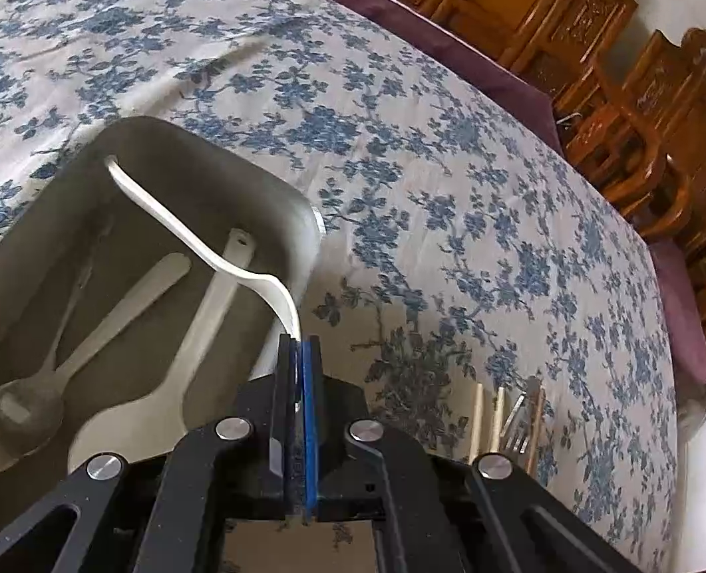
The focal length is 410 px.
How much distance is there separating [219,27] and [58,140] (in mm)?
213

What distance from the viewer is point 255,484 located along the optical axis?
0.228ft

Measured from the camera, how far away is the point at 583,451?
29.5cm

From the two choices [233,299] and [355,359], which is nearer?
[233,299]

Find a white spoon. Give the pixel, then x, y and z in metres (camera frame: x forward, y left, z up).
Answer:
[195, 332], at (0.189, 0.076, -0.023)

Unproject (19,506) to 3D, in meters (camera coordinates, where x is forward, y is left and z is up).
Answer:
(0.112, 0.135, -0.101)

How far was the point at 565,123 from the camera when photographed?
92.8 centimetres

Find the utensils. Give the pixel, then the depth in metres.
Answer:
(508, 421), 0.267 metres

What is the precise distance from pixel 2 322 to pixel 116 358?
58 millimetres

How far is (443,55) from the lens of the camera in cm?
79.7

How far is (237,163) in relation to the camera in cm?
19.1

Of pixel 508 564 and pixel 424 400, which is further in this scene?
pixel 424 400

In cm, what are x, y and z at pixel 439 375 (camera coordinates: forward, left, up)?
(25.7, -5.6, -5.7)

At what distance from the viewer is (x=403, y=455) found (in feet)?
0.245

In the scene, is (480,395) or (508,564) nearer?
(508,564)

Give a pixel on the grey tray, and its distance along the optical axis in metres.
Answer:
[26,276], 0.142 metres

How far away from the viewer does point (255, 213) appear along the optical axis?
20.8cm

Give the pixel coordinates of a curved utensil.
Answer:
(195, 235)

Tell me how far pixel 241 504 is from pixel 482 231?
0.325 metres

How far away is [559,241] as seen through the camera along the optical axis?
1.370 feet

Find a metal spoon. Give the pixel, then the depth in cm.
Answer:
(35, 398), 13.1 cm

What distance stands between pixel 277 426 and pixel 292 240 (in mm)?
136
